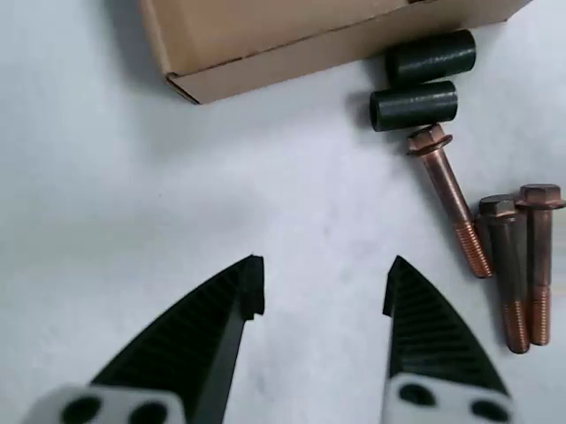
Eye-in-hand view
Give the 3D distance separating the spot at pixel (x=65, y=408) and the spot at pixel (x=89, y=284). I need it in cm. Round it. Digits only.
15
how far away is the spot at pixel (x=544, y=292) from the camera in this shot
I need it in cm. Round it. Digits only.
19
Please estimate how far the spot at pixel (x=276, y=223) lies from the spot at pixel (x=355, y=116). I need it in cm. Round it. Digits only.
7
